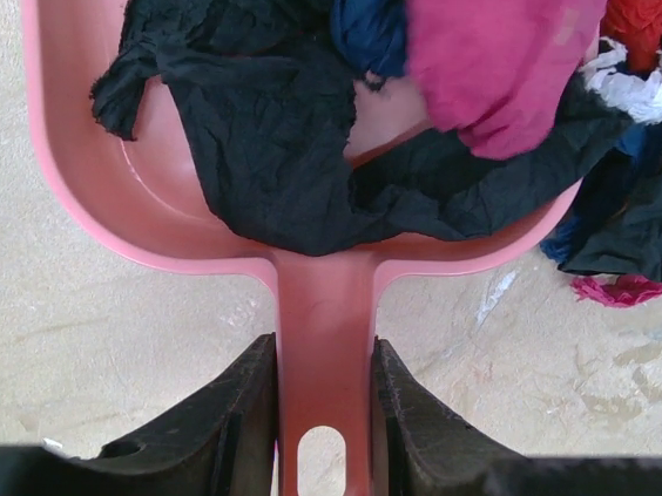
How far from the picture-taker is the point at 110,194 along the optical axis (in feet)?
0.467

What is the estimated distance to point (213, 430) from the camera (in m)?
0.079

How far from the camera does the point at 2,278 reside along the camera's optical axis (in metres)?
0.189

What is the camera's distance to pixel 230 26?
5.07 inches

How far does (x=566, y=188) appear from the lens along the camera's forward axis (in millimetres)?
127

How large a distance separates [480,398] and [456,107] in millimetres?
129

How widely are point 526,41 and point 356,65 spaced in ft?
0.135

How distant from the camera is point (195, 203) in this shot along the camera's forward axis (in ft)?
0.517

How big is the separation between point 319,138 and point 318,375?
0.061 metres

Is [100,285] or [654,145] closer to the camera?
[654,145]

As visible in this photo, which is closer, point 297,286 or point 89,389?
point 297,286

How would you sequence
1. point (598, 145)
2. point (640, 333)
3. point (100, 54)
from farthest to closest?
point (640, 333) → point (100, 54) → point (598, 145)

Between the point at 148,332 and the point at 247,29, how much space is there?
12.0cm

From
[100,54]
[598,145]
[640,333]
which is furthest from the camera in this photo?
[640,333]

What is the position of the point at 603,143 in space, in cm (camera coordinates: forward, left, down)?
(12.2, -6.8, -2.6)

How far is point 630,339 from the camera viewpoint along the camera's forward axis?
18.9cm

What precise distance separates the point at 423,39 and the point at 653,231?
0.081 metres

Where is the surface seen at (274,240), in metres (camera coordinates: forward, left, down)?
(0.132, 0.015, -0.002)

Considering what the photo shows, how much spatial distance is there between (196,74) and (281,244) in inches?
1.86

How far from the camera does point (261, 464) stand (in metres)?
0.109

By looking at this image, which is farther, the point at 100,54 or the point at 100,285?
the point at 100,285

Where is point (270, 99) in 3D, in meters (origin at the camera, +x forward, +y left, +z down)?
(0.129, 0.015, -0.037)

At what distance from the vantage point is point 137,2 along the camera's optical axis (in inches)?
5.40
